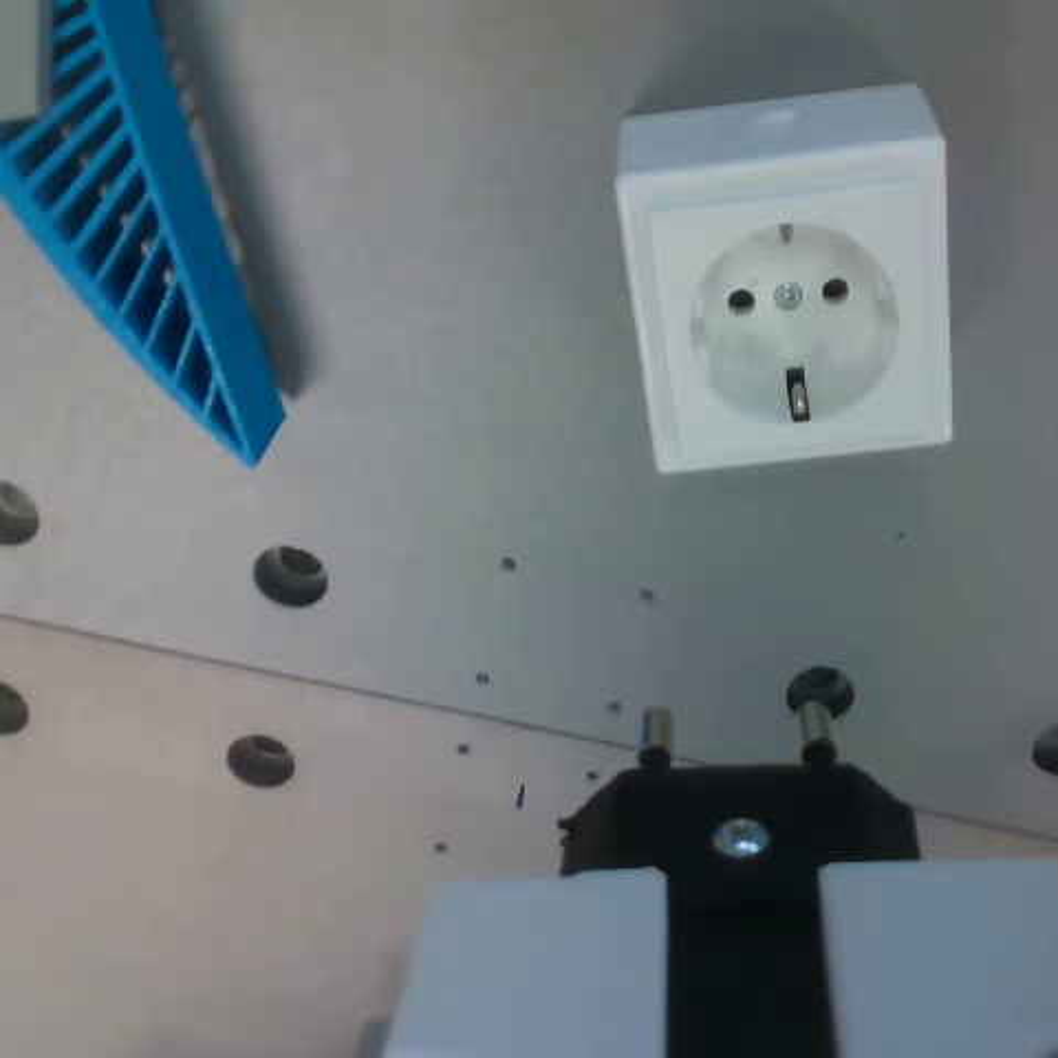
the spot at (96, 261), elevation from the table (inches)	1
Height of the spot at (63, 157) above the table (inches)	1
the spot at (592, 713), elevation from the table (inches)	0
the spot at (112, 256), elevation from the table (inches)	1
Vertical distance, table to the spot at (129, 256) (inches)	1
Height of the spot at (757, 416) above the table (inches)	2
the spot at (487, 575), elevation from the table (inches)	0
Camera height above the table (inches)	12
